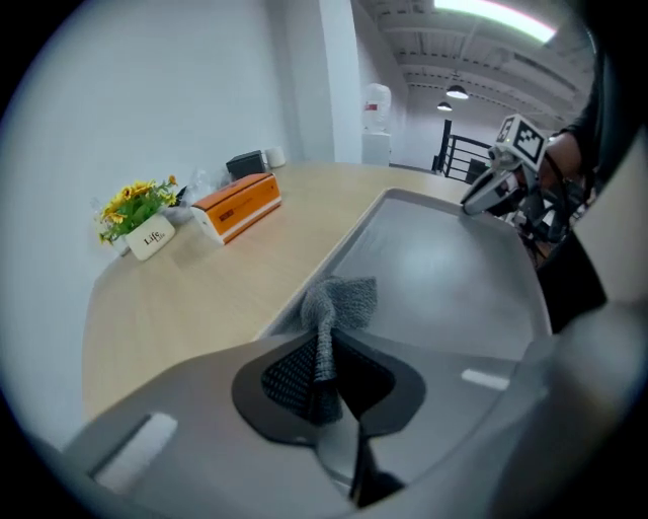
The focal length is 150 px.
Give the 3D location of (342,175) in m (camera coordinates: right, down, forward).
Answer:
(0.057, -0.258, 0.452)

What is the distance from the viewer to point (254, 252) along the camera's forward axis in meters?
0.217

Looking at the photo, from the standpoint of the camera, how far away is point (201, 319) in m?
0.141

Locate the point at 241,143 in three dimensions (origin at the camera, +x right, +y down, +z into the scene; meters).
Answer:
(-0.407, -0.553, 0.587)

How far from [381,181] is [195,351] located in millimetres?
507

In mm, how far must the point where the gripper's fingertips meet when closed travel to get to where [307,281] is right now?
45

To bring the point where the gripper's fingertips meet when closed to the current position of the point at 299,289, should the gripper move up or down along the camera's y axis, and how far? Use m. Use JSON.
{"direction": "up", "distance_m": 0.025}

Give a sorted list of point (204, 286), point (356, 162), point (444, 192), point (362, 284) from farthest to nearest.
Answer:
point (356, 162)
point (444, 192)
point (204, 286)
point (362, 284)

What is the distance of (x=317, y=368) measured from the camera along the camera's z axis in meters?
0.088

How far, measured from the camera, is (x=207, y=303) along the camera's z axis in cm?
15.7

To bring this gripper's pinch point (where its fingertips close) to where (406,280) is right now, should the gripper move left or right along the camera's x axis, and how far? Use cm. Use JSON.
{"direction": "right", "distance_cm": 7.6}

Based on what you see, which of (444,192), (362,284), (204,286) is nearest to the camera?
(362,284)

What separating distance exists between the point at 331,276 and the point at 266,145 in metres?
0.915

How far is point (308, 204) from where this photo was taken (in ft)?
1.044

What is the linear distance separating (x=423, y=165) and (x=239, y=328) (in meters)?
4.851

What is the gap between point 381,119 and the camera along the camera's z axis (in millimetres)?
1103

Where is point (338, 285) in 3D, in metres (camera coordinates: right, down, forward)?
(0.011, 0.022, 0.116)

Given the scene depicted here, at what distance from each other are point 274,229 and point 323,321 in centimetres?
20.3

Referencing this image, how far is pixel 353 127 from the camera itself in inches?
40.02

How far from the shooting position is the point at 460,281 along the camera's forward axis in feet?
0.435

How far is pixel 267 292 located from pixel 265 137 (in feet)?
2.994

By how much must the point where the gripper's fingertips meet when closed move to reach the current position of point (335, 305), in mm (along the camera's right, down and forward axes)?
(0, -16, 3)

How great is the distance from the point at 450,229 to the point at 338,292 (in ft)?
0.693

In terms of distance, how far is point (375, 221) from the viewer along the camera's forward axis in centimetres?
22.0

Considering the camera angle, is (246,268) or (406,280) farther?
(246,268)

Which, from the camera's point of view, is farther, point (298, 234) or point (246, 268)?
point (298, 234)

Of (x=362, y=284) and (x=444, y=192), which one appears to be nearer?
(x=362, y=284)
